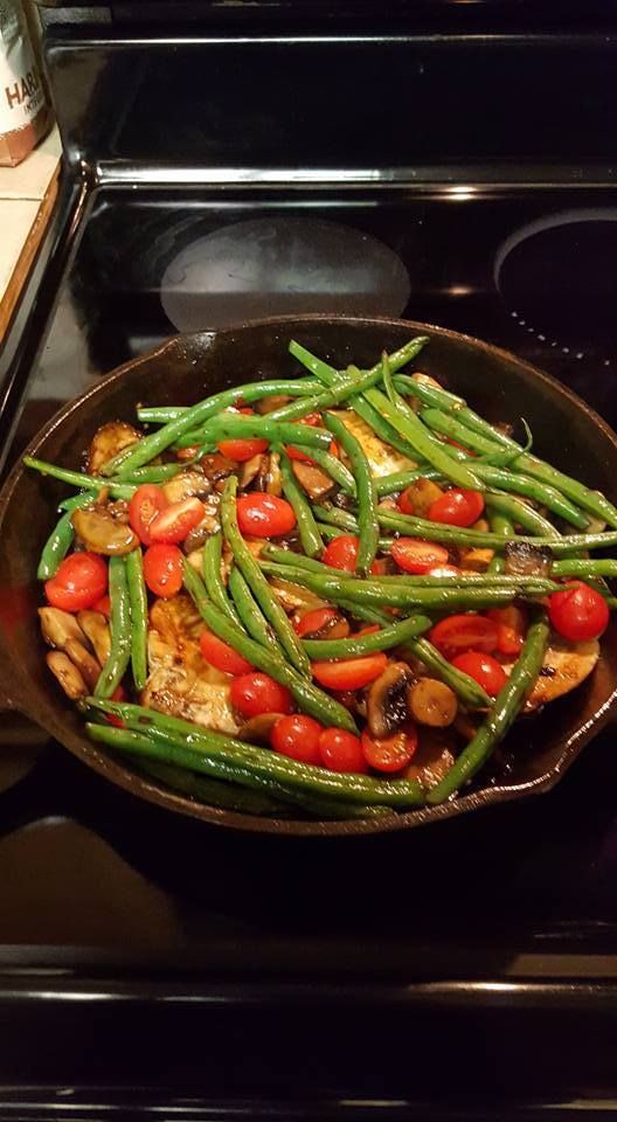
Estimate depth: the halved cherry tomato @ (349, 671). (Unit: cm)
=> roughly 51.4 cm
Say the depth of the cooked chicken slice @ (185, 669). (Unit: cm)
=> roughly 53.3 cm
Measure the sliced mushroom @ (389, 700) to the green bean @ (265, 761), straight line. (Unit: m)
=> roughly 0.057 m
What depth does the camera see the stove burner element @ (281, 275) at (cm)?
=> roughly 71.5 cm
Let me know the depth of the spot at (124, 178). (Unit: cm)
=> roughly 76.7 cm
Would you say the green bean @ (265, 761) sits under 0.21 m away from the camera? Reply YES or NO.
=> NO
